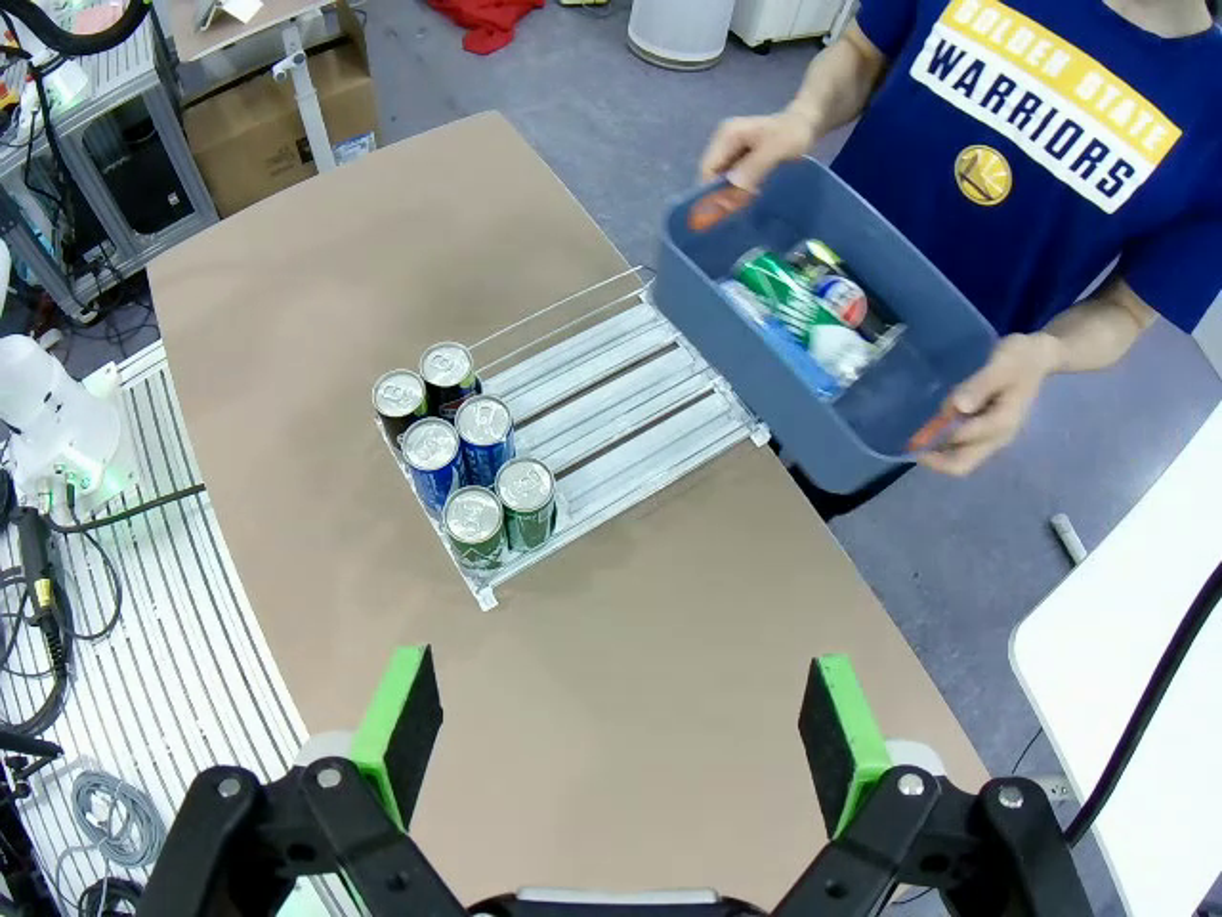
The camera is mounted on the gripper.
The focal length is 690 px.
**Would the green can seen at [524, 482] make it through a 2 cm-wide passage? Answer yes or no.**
No.

